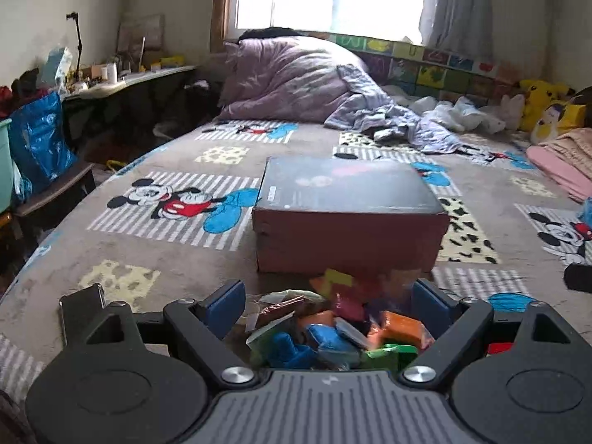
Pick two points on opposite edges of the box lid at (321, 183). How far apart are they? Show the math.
Physical size ≈ 27.2 cm
Edge pixels: (262, 182), (428, 187)
Size in the image = √((428 − 262)² + (187 − 182)²) = 166 px
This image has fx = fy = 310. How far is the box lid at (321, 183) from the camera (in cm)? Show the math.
Distance = focal length × physical size ÷ size in the image = 310 × 27.2 ÷ 166 = 50.8 cm
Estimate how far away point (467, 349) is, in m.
0.070
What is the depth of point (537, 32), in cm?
149.0
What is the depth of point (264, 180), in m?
0.475
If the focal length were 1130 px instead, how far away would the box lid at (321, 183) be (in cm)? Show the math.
Distance = focal length × physical size ÷ size in the image = 1130 × 27.2 ÷ 166 = 185.2 cm
